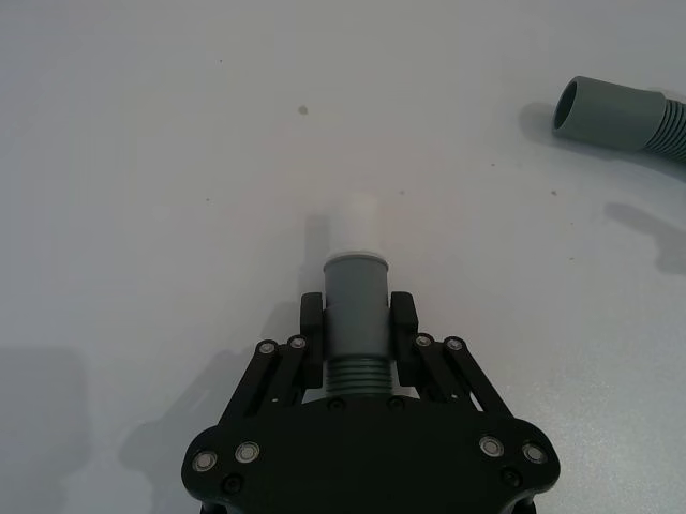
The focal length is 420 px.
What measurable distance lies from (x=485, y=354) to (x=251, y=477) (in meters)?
0.120

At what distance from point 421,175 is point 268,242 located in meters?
0.088

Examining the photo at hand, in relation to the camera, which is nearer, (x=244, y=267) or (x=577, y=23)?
(x=244, y=267)

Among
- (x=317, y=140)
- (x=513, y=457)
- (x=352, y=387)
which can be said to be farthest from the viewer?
(x=317, y=140)

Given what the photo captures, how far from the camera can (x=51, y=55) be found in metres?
0.242

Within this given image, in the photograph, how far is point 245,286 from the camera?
19.5 centimetres

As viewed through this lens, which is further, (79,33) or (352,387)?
(79,33)

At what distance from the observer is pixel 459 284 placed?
0.647ft

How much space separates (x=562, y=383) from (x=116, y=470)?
185 millimetres

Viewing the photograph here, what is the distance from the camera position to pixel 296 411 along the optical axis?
11.2 centimetres

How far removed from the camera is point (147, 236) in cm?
20.1

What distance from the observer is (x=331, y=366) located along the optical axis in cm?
15.4

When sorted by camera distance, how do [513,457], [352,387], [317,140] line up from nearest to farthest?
[513,457] < [352,387] < [317,140]

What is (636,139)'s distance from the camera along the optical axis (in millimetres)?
226

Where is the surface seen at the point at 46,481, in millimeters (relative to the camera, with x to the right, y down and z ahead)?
(-111, 84, 157)

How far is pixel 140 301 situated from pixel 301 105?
5.27 inches

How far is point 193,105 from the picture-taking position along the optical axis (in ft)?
0.765

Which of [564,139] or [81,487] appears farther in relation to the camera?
[564,139]

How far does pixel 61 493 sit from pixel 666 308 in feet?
0.903

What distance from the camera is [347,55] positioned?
257mm

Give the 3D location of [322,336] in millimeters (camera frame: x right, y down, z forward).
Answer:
(-7, 29, 157)

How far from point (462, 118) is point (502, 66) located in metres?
0.058

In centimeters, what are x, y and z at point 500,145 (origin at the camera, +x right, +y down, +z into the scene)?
(9.0, -6.5, 23.9)
